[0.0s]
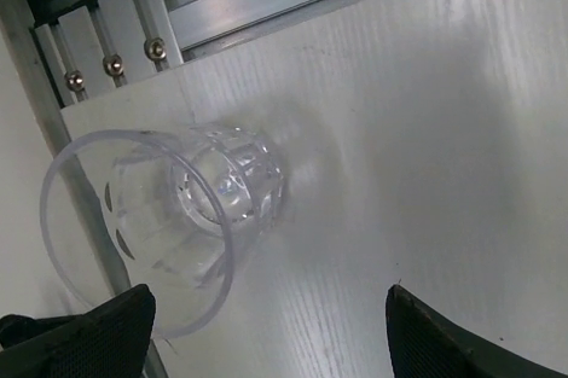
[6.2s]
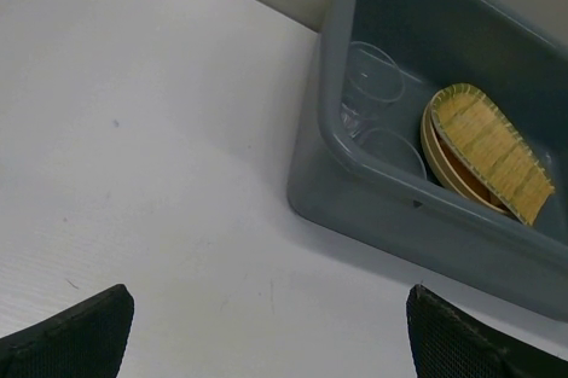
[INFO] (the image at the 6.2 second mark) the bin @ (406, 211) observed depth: 432 mm
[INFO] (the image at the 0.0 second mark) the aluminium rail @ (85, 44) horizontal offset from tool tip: left: 110 mm
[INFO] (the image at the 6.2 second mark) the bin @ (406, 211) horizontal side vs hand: right
